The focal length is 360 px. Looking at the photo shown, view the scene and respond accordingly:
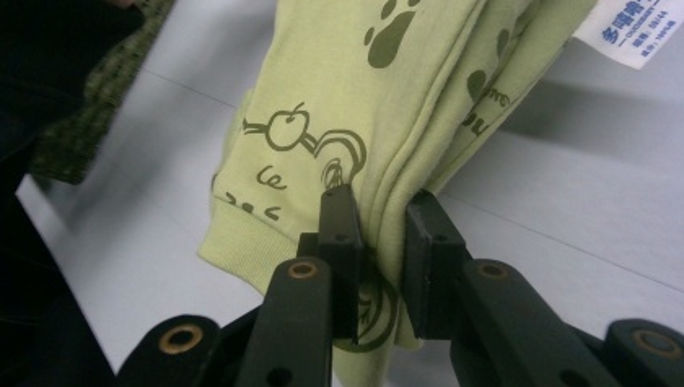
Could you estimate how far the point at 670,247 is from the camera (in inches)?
4.48

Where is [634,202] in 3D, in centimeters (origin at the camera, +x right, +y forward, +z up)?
(10.1, 12.2, -0.3)

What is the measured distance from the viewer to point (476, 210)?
148mm

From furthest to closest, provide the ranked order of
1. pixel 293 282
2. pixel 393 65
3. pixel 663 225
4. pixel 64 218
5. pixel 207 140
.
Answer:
pixel 64 218 > pixel 207 140 > pixel 663 225 > pixel 393 65 > pixel 293 282

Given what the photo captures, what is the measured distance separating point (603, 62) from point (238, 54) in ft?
0.75

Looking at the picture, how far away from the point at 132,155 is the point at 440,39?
1.011 feet

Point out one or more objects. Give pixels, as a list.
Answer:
- ribbed cuff [243, 243]

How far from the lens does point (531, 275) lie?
132mm

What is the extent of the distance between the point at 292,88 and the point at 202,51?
21.7 cm

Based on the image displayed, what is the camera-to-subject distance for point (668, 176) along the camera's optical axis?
11.9 centimetres

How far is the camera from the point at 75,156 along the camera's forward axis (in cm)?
33.1

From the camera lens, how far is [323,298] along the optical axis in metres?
0.06

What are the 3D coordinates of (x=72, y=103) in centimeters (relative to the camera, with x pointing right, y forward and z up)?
(-15.8, 20.5, 5.3)

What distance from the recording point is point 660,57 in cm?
12.9

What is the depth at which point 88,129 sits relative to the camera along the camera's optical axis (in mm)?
331

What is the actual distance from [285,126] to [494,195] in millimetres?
89

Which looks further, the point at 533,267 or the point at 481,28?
the point at 533,267

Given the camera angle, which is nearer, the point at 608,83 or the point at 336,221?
the point at 336,221
